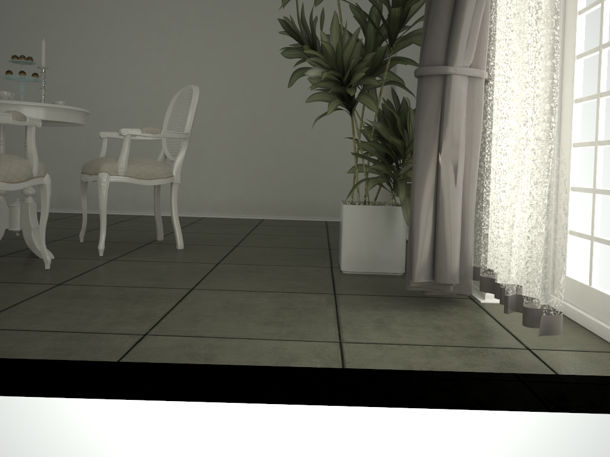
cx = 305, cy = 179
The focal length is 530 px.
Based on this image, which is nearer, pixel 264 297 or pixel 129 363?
pixel 129 363

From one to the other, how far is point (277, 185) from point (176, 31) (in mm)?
1830

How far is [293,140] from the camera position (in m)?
5.21

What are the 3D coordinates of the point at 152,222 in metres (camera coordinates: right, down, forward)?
(-1.34, 0.39, 4.64)

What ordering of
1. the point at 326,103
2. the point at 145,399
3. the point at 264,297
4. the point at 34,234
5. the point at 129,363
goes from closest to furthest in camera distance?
the point at 145,399 → the point at 129,363 → the point at 264,297 → the point at 34,234 → the point at 326,103

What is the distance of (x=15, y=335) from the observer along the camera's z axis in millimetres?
1622

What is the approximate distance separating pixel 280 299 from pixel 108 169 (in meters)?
1.42

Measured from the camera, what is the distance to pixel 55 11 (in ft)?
17.2

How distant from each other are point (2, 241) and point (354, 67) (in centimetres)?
253

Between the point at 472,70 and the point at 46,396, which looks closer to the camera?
the point at 46,396

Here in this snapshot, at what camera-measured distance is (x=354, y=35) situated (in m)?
2.51

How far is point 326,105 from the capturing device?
17.0ft

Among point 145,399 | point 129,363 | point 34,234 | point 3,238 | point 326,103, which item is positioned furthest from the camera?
point 326,103

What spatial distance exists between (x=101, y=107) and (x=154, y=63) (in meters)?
0.69

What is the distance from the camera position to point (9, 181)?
229cm

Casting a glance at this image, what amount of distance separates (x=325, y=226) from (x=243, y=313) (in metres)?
2.84

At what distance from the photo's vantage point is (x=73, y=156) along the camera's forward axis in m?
5.28

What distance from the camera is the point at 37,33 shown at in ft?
17.3

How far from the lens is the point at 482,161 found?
212cm

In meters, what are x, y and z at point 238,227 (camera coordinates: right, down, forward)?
(-0.57, 0.41, 4.52)

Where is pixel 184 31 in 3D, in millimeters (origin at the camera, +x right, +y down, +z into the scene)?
(-1197, -1466, 5218)

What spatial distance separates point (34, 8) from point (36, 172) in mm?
3557

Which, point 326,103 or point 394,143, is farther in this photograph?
point 326,103
